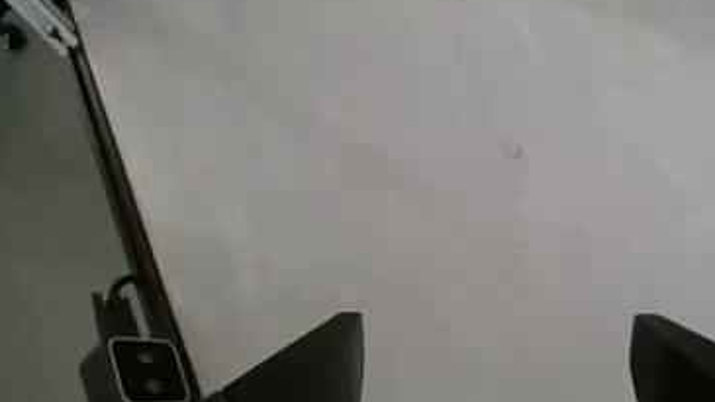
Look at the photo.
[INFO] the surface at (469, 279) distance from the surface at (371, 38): 0.167 m
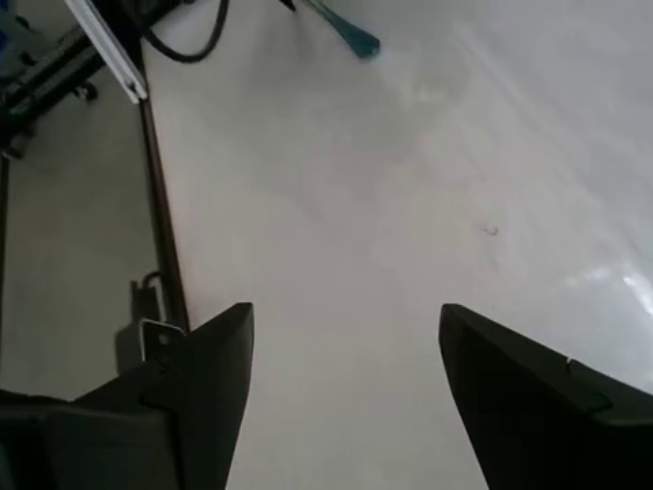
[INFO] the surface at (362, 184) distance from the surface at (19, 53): 2.424 m
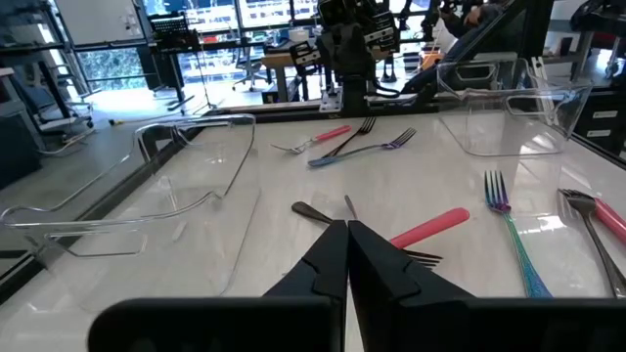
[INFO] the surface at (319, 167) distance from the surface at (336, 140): 0.139 m
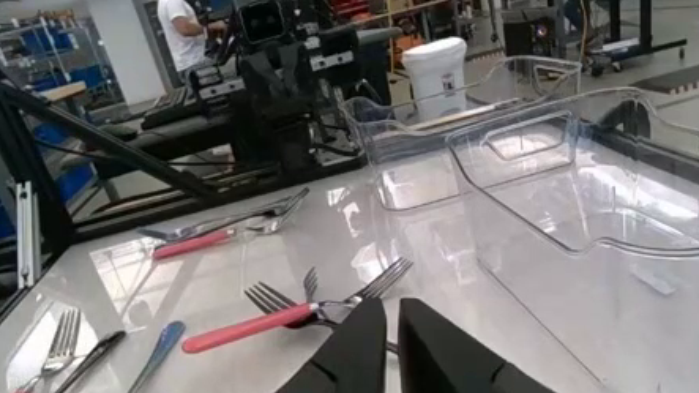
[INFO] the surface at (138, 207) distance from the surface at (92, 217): 0.075 m
